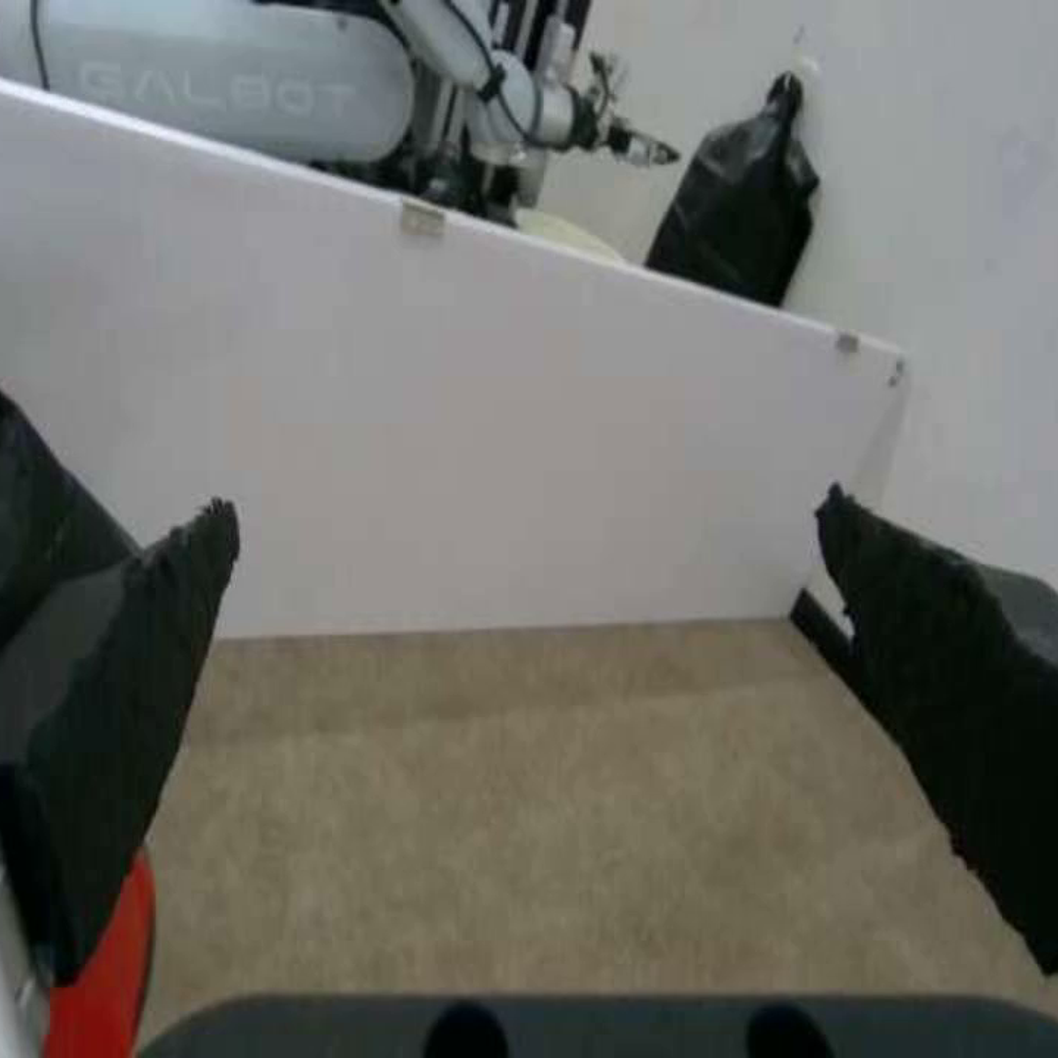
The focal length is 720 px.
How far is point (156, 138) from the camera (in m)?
0.56
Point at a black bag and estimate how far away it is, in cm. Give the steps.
Position in the image: (735, 229)
Edges: (693, 160), (807, 206)
Span in the image = √((807 − 693)² + (206 − 160)²) = 123 px
True span ≈ 24.1 cm
Depth = focal length × true span / span in the image = 720 × 24.1 / 123 = 141.1 cm
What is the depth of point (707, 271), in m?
1.38
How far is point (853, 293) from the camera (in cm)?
120.6
